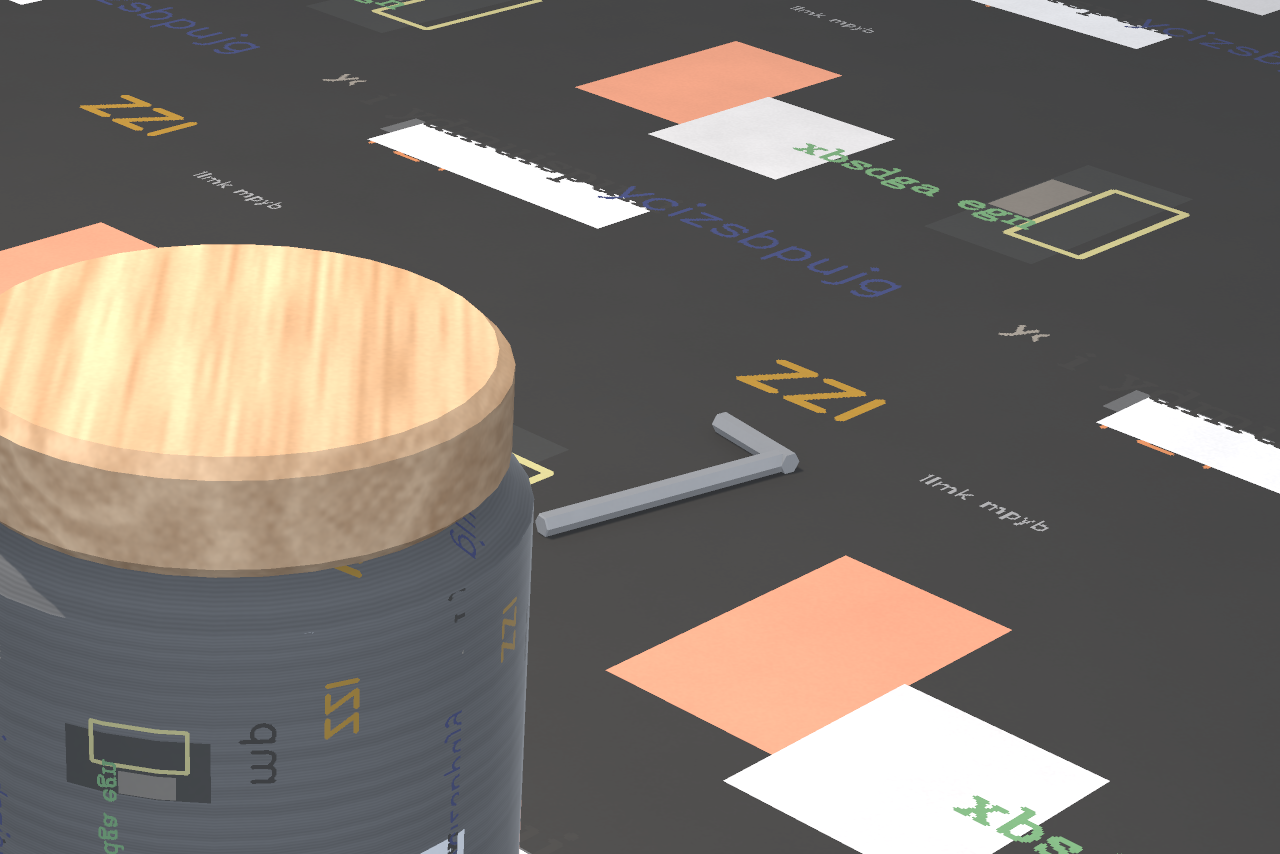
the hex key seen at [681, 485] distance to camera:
58.1 cm
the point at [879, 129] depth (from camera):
78.7 cm
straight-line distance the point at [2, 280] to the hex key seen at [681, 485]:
17.4 cm
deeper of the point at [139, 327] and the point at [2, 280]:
The point at [2, 280]
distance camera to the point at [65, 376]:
35.2 cm
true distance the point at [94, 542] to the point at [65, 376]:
2.3 cm
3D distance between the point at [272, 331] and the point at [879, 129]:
43.8 cm
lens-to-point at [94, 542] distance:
33.9 cm
